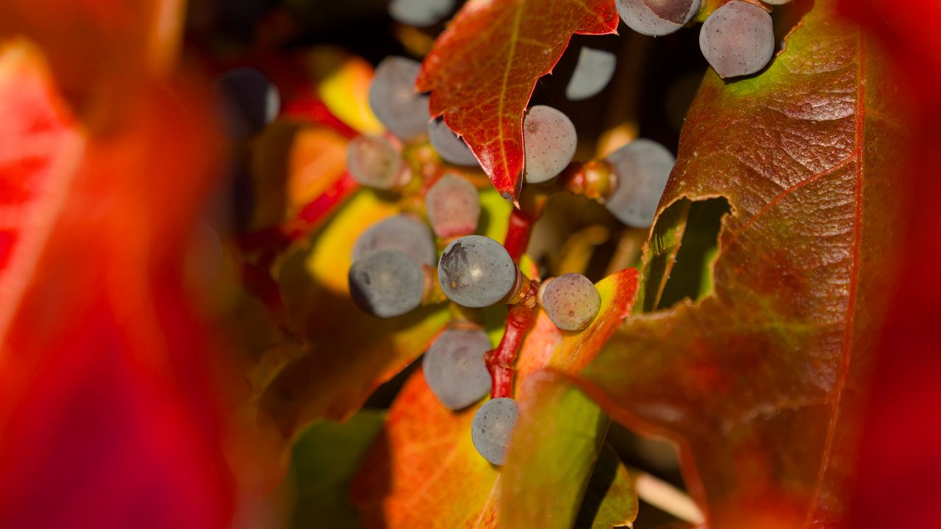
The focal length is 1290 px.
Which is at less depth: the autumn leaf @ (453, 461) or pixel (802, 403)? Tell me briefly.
Looks like pixel (802, 403).

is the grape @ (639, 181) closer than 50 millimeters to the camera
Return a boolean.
false

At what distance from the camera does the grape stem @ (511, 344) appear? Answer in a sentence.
That's 113 millimeters.

